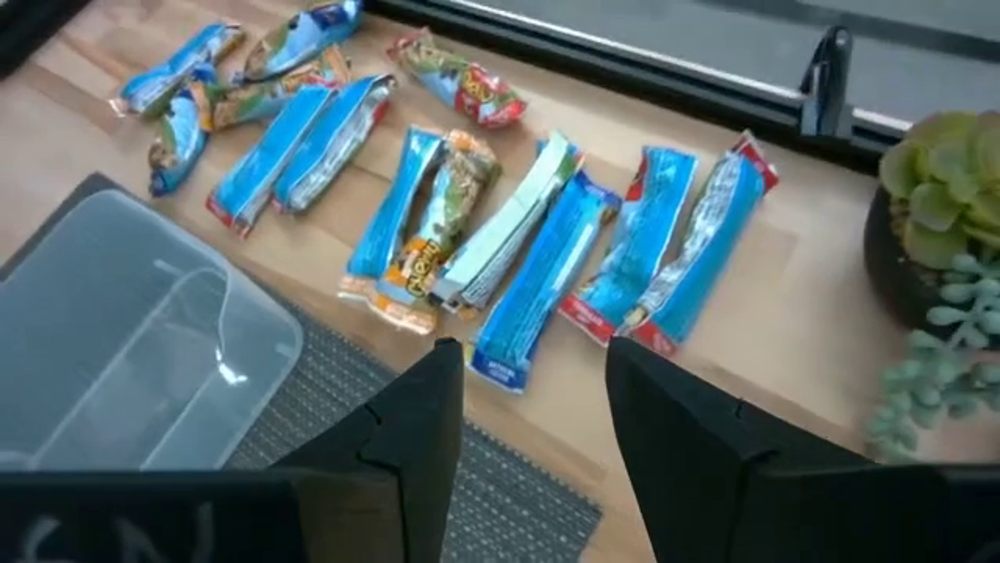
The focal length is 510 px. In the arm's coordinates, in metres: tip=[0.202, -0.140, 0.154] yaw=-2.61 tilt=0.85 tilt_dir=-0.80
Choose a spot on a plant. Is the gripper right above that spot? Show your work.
Plant: at (939, 169)
Spot straight below the gripper: (604, 457)
Offset right in the picture ≈ 0.147 m
Offset up in the picture ≈ 0.096 m
Picture right, in the arm's axes = (cos(yaw), sin(yaw)) = (cos(-2.61), sin(-2.61)) = (-0.862, -0.507)
Picture up, in the arm's axes = (-sin(yaw), cos(yaw)) = (0.507, -0.862)
Move = offset right × picture right + offset up × picture up = 0.147 × (-0.862, -0.507) + 0.096 × (0.507, -0.862) = (-0.078, -0.157) m
Target = tip + move = (0.202, -0.140) + (-0.078, -0.157) = (0.124, -0.297) m
Length of the move = √((-0.078)² + (-0.157)²) = 0.175 m
Lined up (within 0.02 m)? 0.175 ≥ 0.02, so no
